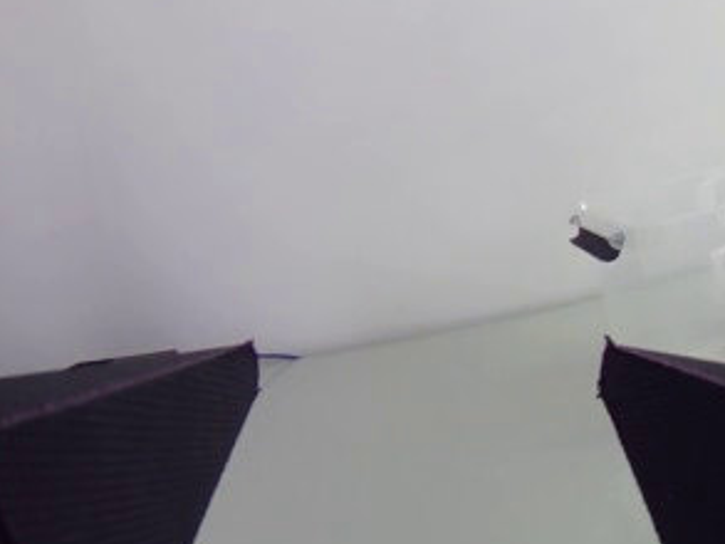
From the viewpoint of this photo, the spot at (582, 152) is 73.2cm away.
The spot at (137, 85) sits 83.4cm from the camera.
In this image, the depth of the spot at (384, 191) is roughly 80.2cm.
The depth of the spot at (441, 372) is 67.2cm.
